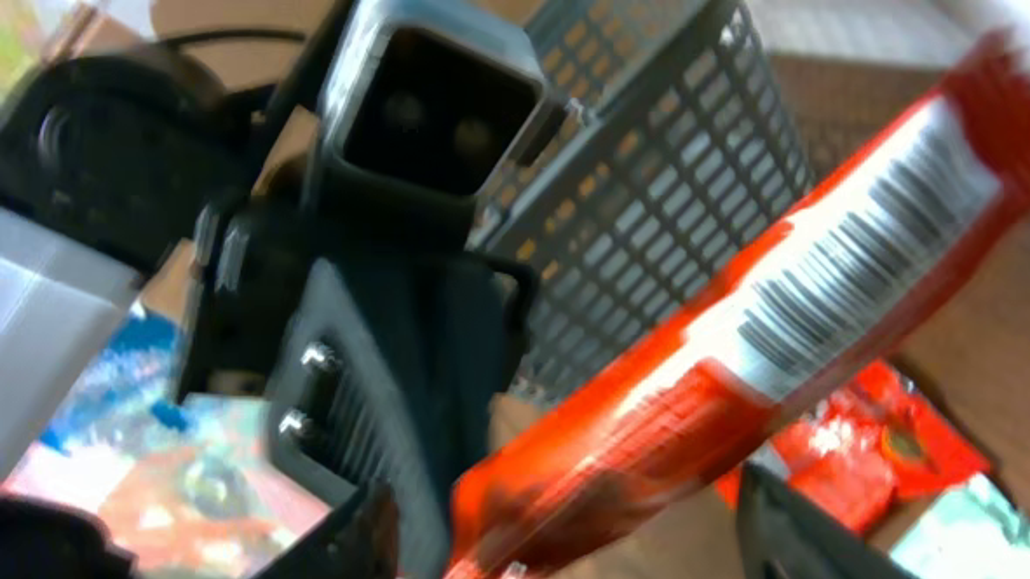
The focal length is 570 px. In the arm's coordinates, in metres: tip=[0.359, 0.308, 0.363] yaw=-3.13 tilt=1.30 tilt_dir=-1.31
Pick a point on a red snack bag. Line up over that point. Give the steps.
Red snack bag: pixel (865, 258)
Going straight down, the gripper lands at: (551, 519)
Offset right in the image ≈ 0.060 m
Offset up in the image ≈ 0.007 m
Image right, in the arm's axes = (cos(yaw), sin(yaw)) = (cos(-3.13), sin(-3.13)) = (-1.000, -0.012)
Image up, in the arm's axes = (-sin(yaw), cos(yaw)) = (0.012, -1.000)
Move = offset right · image right + offset up · image up = 0.060 · (-1.000, -0.012) + 0.007 · (0.012, -1.000) = (-0.060, -0.008) m
Target = tip + move = (0.359, 0.308) + (-0.060, -0.008) = (0.299, 0.300) m
Distance to move = √((-0.060)² + (-0.008)²) = 0.061 m
Lined up before the move (within 0.02 m)? 0.061 ≥ 0.02, so no
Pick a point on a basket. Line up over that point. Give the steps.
Basket: pixel (671, 182)
Going straight down, the gripper lands at: (551, 519)
Offset right in the image ≈ -0.030 m (measured parallel to the ground, though from here the point appears right of the landing spot)
Offset up in the image ≈ 0.340 m
Image right, in the arm's axes = (cos(yaw), sin(yaw)) = (cos(-3.13), sin(-3.13)) = (-1.000, -0.012)
Image up, in the arm's axes = (-sin(yaw), cos(yaw)) = (0.012, -1.000)
Move = offset right · image right + offset up · image up = -0.030 · (-1.000, -0.012) + 0.340 · (0.012, -1.000) = (0.034, -0.340) m
Target = tip + move = (0.359, 0.308) + (0.034, -0.340) = (0.393, -0.032) m
Distance to move = √(0.034² + (-0.340)²) = 0.342 m
Lined up before the move (within 0.02 m)? 0.342 ≥ 0.02, so no
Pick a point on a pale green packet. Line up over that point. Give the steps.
Pale green packet: pixel (973, 548)
Going straight down, the gripper lands at: (551, 519)
Offset right in the image ≈ 0.031 m
Offset up in the image ≈ 0.092 m (measured parallel to the ground, though from here the point appears below the landing spot)
Image right, in the arm's axes = (cos(yaw), sin(yaw)) = (cos(-3.13), sin(-3.13)) = (-1.000, -0.012)
Image up, in the arm's axes = (-sin(yaw), cos(yaw)) = (0.012, -1.000)
Move = offset right · image right + offset up · image up = 0.031 · (-1.000, -0.012) + 0.092 · (0.012, -1.000) = (-0.030, -0.092) m
Target = tip + move = (0.359, 0.308) + (-0.030, -0.092) = (0.329, 0.216) m
Distance to move = √((-0.030)² + (-0.092)²) = 0.097 m
Lined up before the move (within 0.02 m)? 0.097 ≥ 0.02, so no
